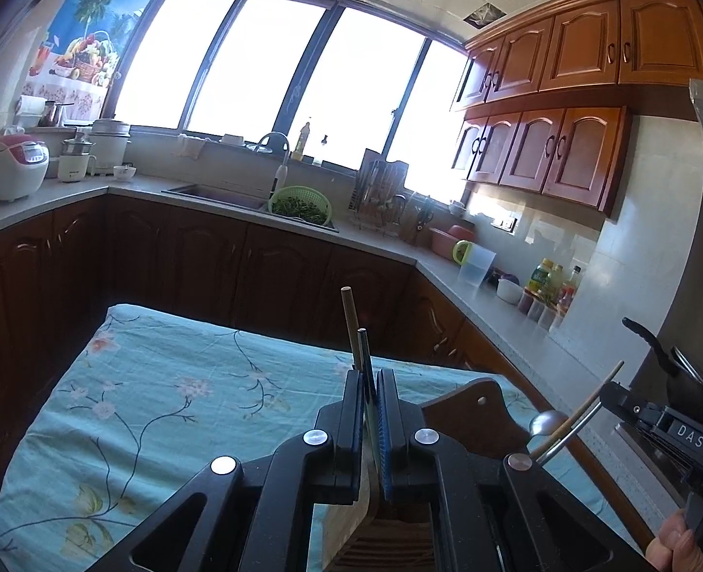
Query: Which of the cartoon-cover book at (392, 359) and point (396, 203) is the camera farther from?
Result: The camera can't see the cartoon-cover book from here.
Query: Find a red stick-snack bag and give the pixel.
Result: I'd need a view that shows the red stick-snack bag, and this one doesn't.
Query: Along the viewing direction, how far away is the flowered blue cloth at (137, 398)?
Result: Roughly 0.27 metres
Query: Find a wooden utensil holder. Give the pixel, then the depth in m.
Result: (379, 539), 0.14 metres
